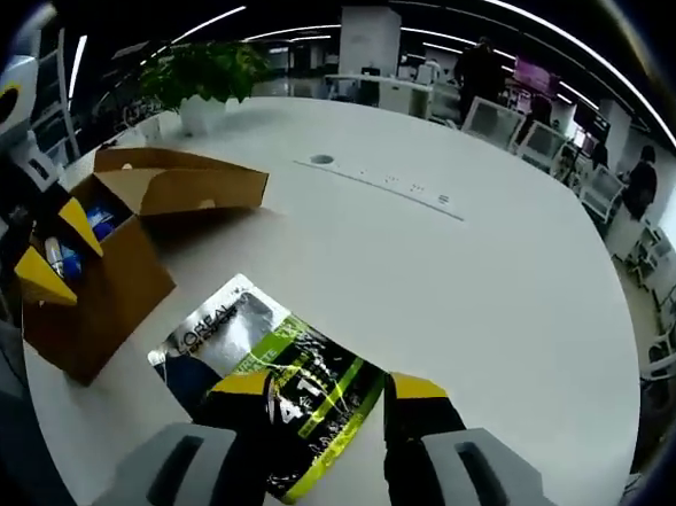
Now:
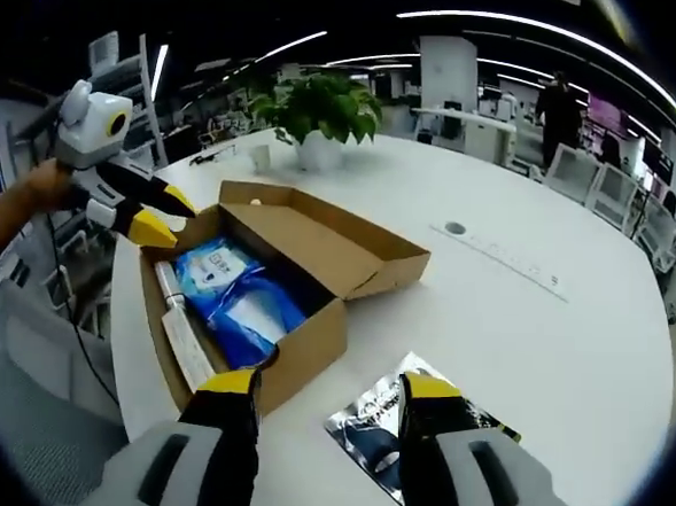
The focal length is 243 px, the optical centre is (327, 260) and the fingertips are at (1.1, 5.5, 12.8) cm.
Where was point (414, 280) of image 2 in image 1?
[255, 206]
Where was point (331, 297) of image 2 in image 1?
[132, 219]
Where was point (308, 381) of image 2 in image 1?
[138, 317]
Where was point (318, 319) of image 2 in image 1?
[115, 240]
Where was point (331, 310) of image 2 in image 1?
[128, 229]
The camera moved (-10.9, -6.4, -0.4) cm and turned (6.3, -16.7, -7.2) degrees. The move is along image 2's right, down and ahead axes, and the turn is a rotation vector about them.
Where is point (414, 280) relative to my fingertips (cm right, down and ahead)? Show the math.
Match in image 1: (255, 206)
Lens distortion: too large to triangulate
Depth by eye ≈ 29.0 cm
Right of the camera ≈ 10.9 cm
Down from the camera ≈ 2.5 cm
From the fingertips = (right, down, depth) − fingertips = (10.9, 2.5, 29.0) − (1.1, 5.5, 12.8) = (9.8, -3.0, 16.2) cm
Between the fingers? no
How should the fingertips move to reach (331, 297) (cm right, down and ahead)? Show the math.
Match in image 1: (132, 219)
Lens distortion: too large to triangulate
Depth by eye ≈ 19.7 cm
Right of the camera = (x − centre x) × depth / focal length = (331 − 327) × 19.7 / 243 = 0.3 cm
Down from the camera = (y − centre y) × depth / focal length = (297 − 260) × 19.7 / 243 = 3.0 cm
From the fingertips = (right, down, depth) − fingertips = (0.3, 3.0, 19.7) − (1.1, 5.5, 12.8) = (-0.8, -2.5, 6.9) cm
Between the fingers? no
